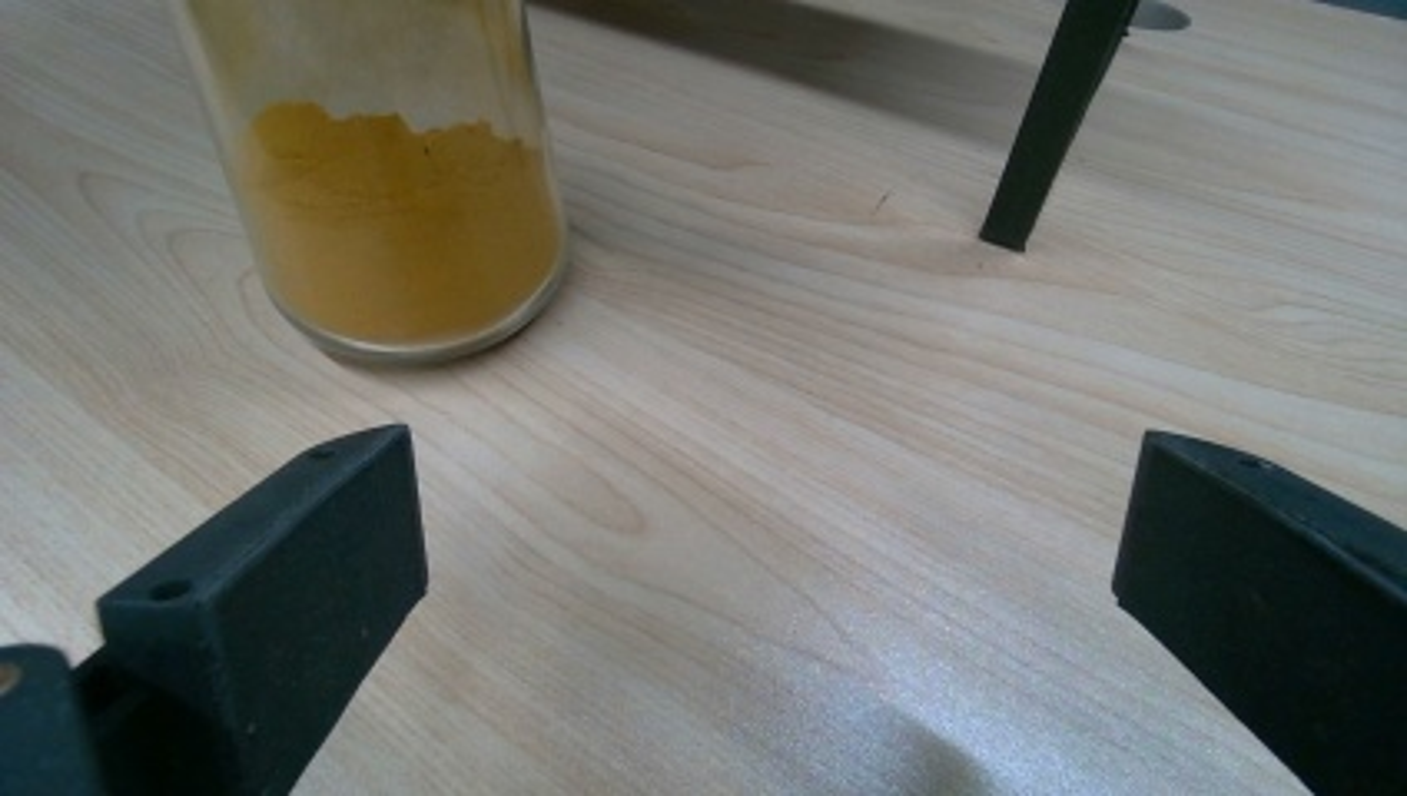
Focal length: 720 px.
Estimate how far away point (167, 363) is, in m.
0.135
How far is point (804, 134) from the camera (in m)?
0.199
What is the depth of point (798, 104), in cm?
21.0
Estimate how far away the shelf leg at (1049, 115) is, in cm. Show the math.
Actual span ≈ 1.2 cm
Endpoints: (1028, 107), (1080, 128)
Apparent span = √((1080 - 1028)² + (128 - 107)²) = 56 px
Distance = focal length × actual span / apparent span = 720 × 1.2 / 56 = 15.4 cm
